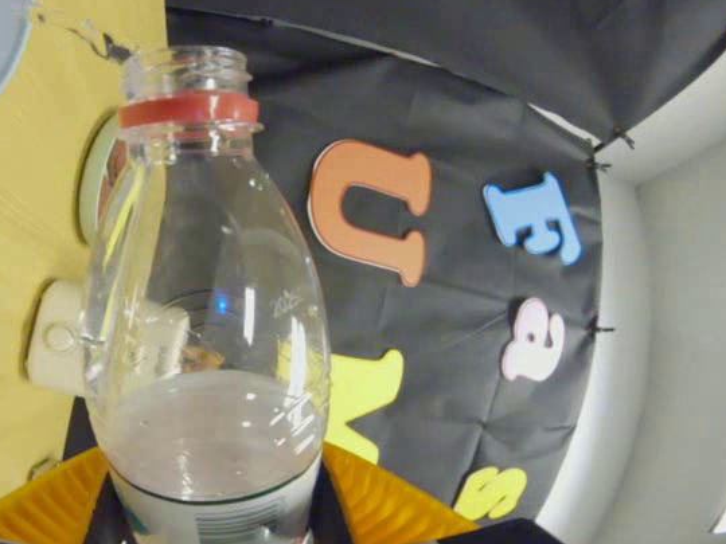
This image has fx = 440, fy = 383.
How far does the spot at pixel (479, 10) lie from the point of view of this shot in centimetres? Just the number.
96.2
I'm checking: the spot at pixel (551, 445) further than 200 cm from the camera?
No
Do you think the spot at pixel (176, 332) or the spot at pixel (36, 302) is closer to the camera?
spot at pixel (176, 332)
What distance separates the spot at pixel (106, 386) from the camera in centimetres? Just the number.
8.4
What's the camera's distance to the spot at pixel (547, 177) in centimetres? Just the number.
136.7
